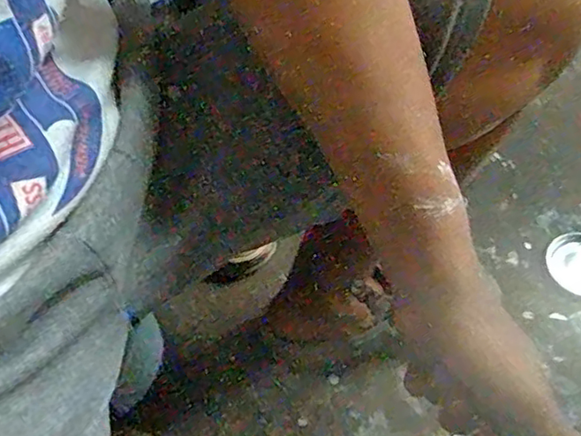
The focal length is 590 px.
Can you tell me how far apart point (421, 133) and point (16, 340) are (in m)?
0.25

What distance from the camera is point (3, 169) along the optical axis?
28.7 centimetres

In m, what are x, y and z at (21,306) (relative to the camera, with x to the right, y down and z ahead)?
(-0.134, 0.044, 0.302)

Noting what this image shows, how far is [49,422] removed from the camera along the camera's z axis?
33.6cm

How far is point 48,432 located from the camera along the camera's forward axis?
1.086 feet

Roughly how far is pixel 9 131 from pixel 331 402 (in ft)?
1.66

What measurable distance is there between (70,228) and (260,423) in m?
0.44

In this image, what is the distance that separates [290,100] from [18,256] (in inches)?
6.49

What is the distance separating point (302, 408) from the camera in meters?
0.69

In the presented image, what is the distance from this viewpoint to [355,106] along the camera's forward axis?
319 millimetres

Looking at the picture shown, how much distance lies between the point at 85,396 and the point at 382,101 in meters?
0.24

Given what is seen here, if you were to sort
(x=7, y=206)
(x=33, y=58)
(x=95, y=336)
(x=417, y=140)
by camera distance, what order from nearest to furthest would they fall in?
(x=33, y=58) < (x=7, y=206) < (x=417, y=140) < (x=95, y=336)

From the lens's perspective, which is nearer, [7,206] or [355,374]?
[7,206]

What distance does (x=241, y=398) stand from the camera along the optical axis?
69.3 cm

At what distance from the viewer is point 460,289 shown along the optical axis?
0.33 m

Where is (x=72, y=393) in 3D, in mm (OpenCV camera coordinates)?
(-127, 102, 355)

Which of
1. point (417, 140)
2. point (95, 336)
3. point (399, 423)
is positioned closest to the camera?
point (417, 140)

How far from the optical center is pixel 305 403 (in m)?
0.69

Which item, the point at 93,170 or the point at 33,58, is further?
the point at 93,170

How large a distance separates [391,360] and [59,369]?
0.43 metres

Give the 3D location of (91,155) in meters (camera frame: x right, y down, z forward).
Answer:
(-0.107, -0.034, 0.320)

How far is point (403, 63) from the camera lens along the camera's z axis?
30.8cm

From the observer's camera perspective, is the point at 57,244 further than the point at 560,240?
No
